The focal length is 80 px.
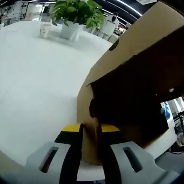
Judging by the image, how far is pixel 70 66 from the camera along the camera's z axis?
274 mm

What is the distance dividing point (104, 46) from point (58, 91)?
1.986 feet

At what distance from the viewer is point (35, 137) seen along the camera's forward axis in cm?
10.8

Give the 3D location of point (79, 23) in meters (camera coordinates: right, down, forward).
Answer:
(-0.065, -0.395, 0.342)

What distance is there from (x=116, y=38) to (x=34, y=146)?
336.8 cm

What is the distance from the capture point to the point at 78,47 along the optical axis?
405 millimetres

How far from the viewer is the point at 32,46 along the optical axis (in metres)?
0.256

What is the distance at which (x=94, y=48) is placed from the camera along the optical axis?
0.493 m

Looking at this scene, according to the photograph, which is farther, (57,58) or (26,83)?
(57,58)

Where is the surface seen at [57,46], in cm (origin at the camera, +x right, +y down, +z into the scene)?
(-16.8, -22.6, 33.0)

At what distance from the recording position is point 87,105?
0.127 meters

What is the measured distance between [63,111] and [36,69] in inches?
6.22

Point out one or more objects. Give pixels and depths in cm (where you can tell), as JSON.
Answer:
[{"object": "shoe box", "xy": [143, 76]}, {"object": "paper cup", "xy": [45, 29], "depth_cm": 29.9}]

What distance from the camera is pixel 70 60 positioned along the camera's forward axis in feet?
0.962

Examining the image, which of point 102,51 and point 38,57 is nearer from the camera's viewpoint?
point 38,57

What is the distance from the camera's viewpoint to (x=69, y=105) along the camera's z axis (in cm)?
18.5

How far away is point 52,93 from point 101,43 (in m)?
0.704

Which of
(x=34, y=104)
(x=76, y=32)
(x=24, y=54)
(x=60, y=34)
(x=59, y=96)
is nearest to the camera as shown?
(x=34, y=104)
